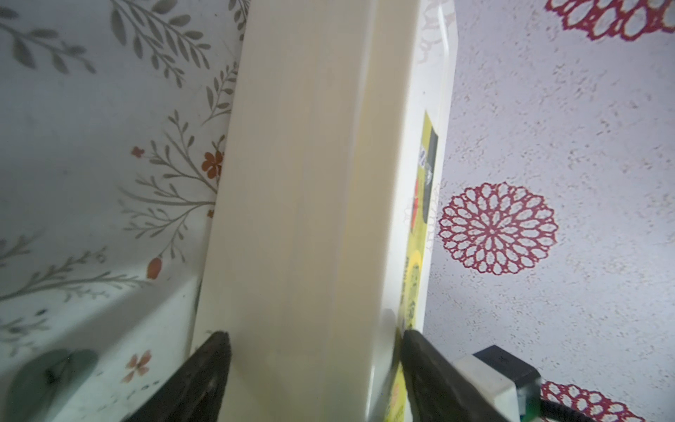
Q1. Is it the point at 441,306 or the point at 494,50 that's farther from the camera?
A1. point at 441,306

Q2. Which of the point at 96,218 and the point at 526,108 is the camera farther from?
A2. point at 526,108

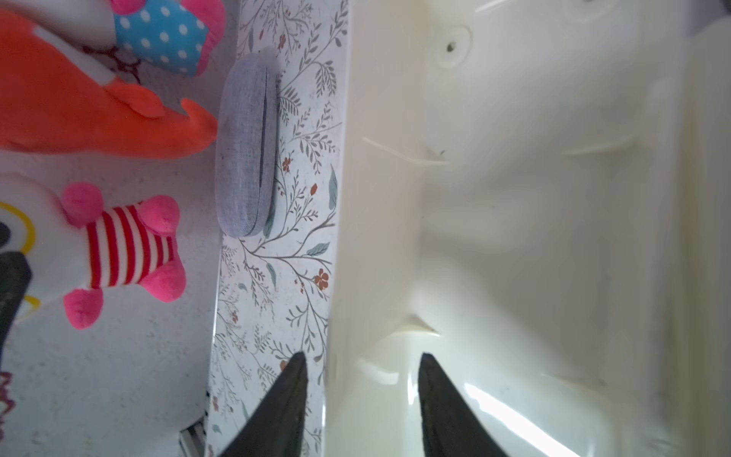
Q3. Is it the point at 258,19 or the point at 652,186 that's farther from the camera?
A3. point at 258,19

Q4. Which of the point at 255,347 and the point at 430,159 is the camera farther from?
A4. point at 255,347

